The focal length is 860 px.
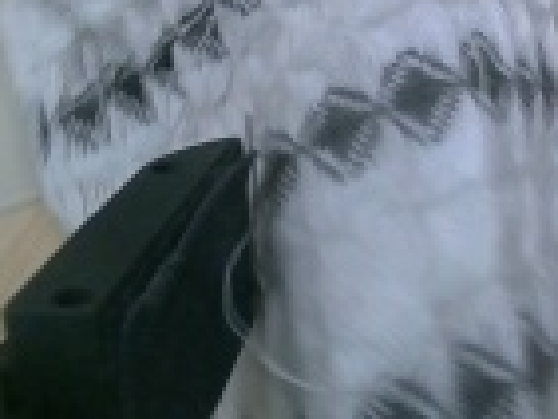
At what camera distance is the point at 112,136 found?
13.6 centimetres

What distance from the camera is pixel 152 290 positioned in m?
0.077

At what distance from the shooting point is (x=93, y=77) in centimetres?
14.5

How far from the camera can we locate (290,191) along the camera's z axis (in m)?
0.103

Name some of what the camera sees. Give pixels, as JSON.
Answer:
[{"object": "white knitted cloth", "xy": [409, 21]}]

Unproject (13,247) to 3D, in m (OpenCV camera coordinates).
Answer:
(-0.043, 0.006, 0.158)

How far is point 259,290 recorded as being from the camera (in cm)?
10.2

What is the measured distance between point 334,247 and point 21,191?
3.13 inches

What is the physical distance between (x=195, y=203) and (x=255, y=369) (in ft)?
0.077

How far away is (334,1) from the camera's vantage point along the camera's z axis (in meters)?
0.115

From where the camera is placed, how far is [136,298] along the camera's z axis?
75 mm

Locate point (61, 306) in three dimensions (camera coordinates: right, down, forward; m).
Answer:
(-0.016, 0.007, 0.072)

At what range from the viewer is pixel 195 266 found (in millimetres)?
85
